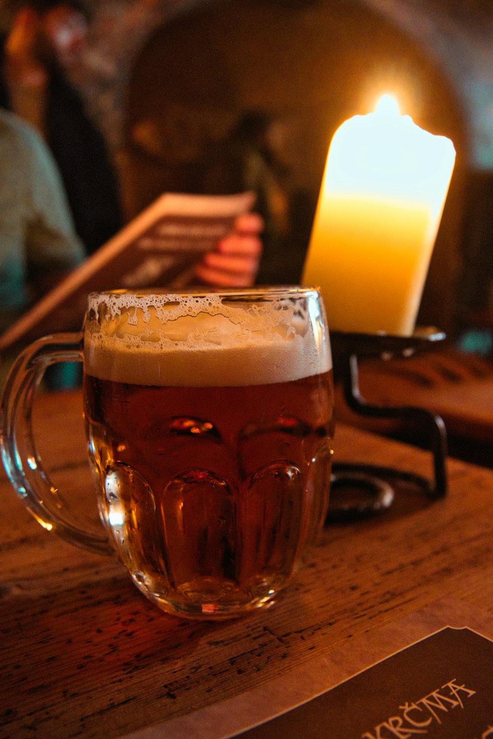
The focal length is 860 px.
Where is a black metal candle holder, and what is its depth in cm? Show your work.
Pixel: (408, 414)
Edges: (383, 334), (383, 510)
Size in the image = 510 - 334 = 176 px
True size ≈ 9.4 cm
Distance = focal length × true size / size in the image = 860 × 9.4 / 176 = 45.9 cm
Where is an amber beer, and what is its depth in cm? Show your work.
Pixel: (208, 443)
Edges: (199, 299), (220, 616)
Size in the image = √((220 - 199)² + (616 - 299)²) = 318 px
True size ≈ 12.5 cm
Distance = focal length × true size / size in the image = 860 × 12.5 / 318 = 33.8 cm
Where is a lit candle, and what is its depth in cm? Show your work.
Pixel: (377, 219)
Edges: (360, 330), (393, 100)
Size in the image = √((393 - 360)² + (330 - 100)²) = 232 px
True size ≈ 11.7 cm
Distance = focal length × true size / size in the image = 860 × 11.7 / 232 = 43.4 cm
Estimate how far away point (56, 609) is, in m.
0.353
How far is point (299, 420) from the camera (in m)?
0.340
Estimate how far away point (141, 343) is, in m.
0.330
